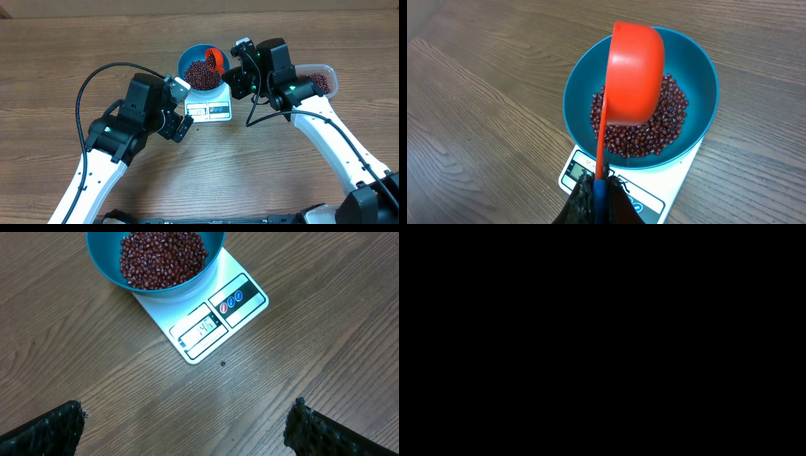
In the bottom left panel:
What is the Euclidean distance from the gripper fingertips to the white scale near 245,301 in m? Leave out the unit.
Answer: 0.249
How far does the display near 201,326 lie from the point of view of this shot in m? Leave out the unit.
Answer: 0.309
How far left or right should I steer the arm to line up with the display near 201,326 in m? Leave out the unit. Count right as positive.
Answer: 0.018
